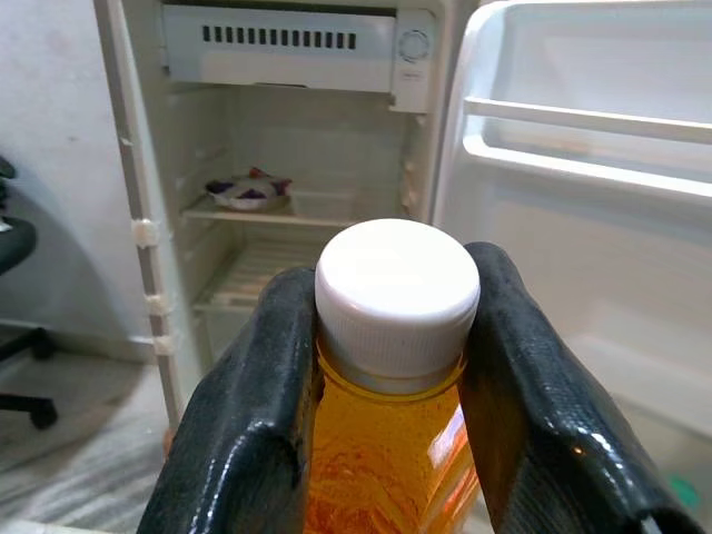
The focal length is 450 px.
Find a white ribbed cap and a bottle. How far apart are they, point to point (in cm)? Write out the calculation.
White ribbed cap: at (396, 283), depth ≈ 7.4 cm
Bottle: at (392, 467), depth ≈ 9.2 cm
Offset across the image ≈ 3.9 cm
Depth offset = 9.2 - 7.4 = 1.8 cm
Distance = sqrt(offset across the image^2 + depth offset^2) = sqrt(3.9^2 + 1.8^2) = 4.3 cm
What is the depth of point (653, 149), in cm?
37.3
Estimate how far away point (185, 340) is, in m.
0.795
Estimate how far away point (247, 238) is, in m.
1.020
